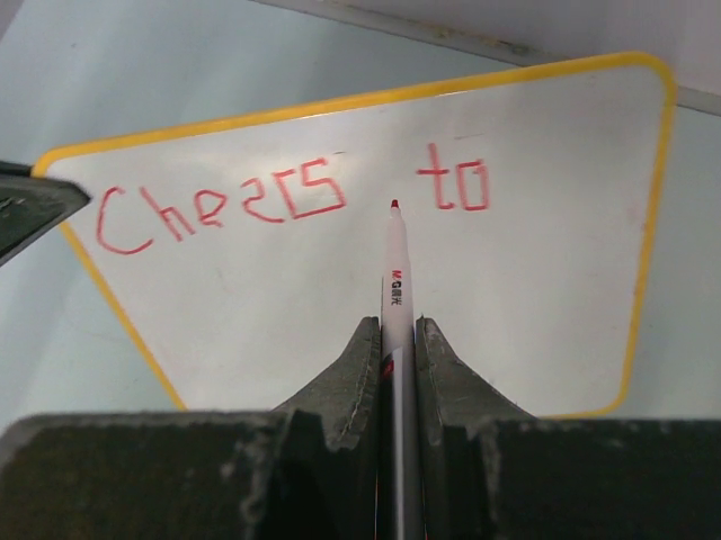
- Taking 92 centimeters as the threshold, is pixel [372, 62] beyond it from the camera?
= No
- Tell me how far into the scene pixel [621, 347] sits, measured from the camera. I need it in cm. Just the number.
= 32.7
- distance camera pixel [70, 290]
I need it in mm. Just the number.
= 520
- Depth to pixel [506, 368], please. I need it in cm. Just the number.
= 34.5
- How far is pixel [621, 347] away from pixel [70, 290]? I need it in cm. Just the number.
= 51.8
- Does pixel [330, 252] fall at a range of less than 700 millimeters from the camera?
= Yes
